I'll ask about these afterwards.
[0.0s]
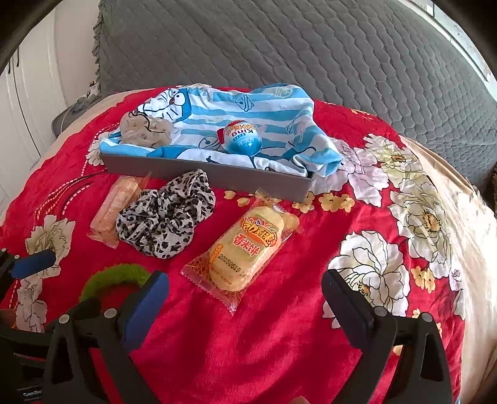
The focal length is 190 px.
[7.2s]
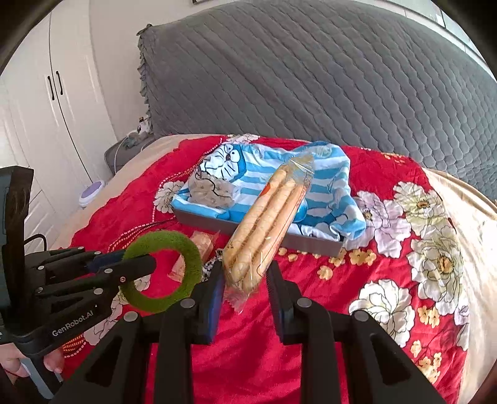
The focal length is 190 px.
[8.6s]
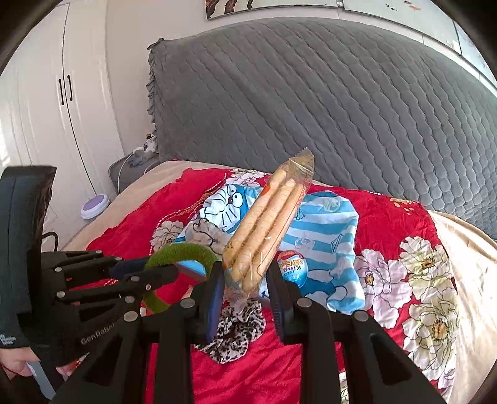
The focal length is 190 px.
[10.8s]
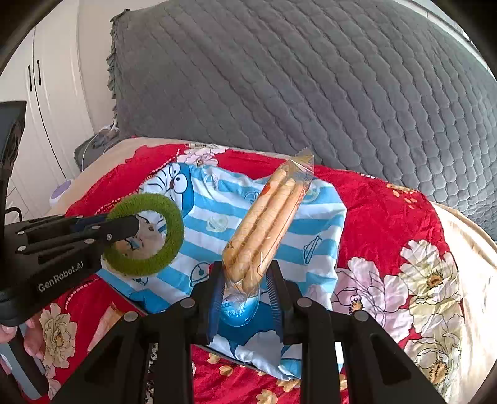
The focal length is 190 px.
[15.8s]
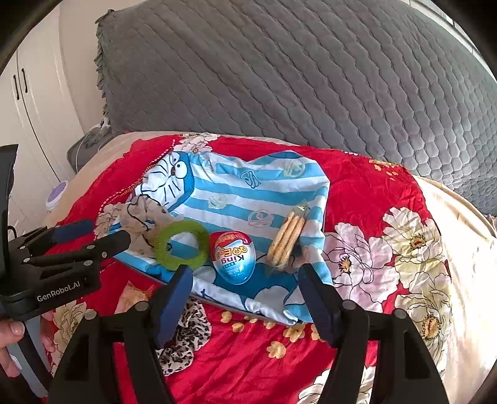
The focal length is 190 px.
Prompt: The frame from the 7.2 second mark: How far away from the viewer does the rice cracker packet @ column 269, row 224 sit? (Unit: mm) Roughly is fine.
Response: 98mm.

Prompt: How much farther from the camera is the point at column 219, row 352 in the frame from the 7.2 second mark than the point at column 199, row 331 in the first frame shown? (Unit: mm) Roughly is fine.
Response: 58mm.

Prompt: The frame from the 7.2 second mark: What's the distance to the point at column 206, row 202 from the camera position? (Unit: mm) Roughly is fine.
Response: 320mm.

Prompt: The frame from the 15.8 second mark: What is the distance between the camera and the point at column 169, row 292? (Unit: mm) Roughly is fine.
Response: 85mm.

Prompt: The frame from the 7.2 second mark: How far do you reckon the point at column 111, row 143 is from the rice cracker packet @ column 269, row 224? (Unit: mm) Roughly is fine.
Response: 1737mm.

